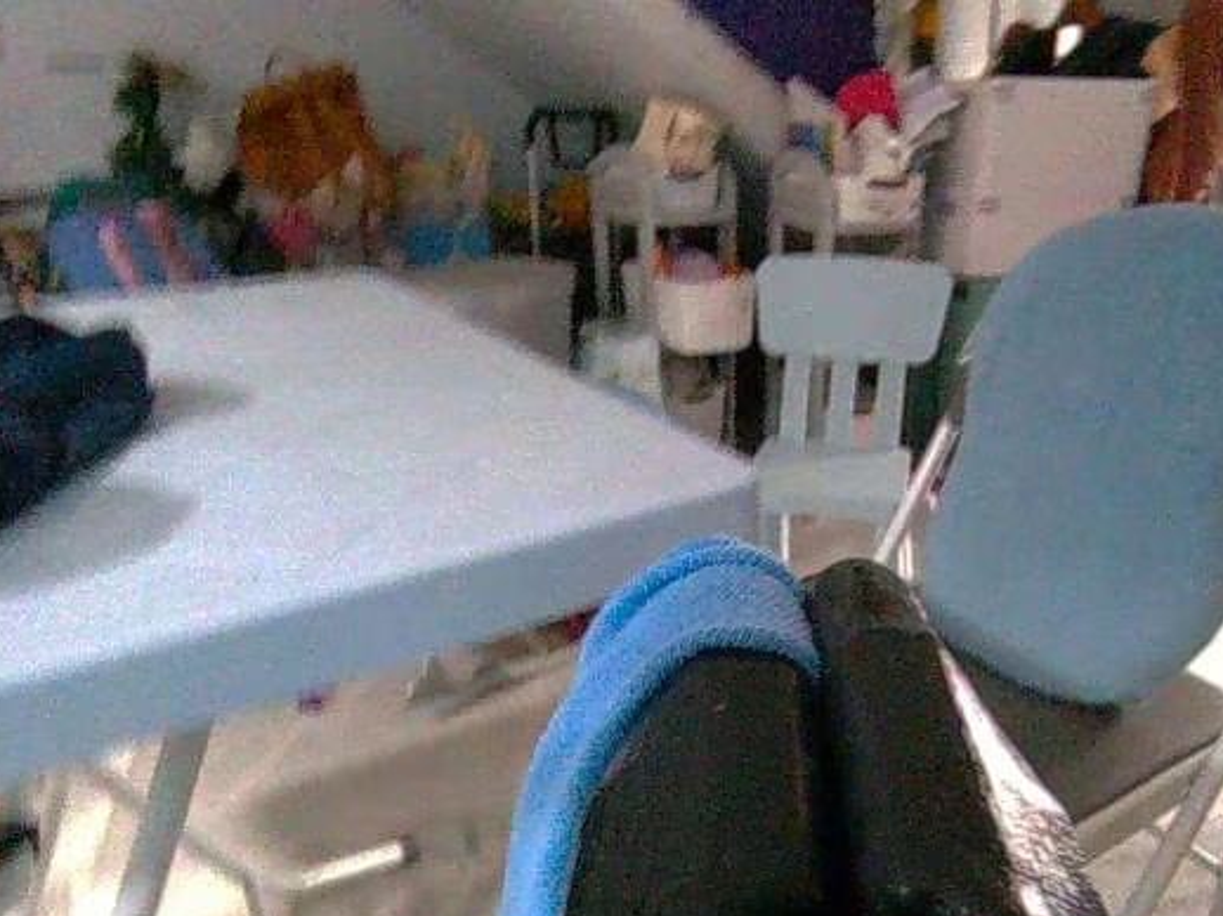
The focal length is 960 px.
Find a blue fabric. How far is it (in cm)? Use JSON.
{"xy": [1132, 348], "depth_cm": 84.3}
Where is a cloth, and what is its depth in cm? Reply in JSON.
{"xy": [41, 400], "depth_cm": 45.6}
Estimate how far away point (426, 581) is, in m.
0.386
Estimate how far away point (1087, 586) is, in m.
0.837
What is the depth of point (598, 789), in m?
0.068
